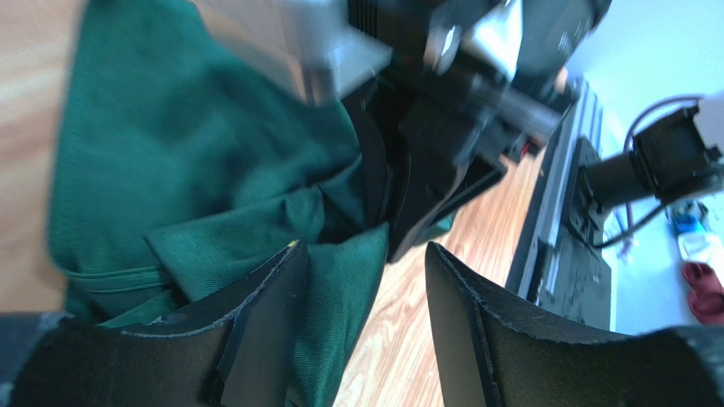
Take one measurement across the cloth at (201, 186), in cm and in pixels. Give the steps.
True size ≈ 14.7 cm
Endpoints: (60, 131), (385, 258)
Apparent size = √((385 − 60)² + (258 − 131)²) = 349 px
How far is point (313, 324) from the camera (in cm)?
13.9
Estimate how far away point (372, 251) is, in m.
0.164
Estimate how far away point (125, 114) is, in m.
0.167
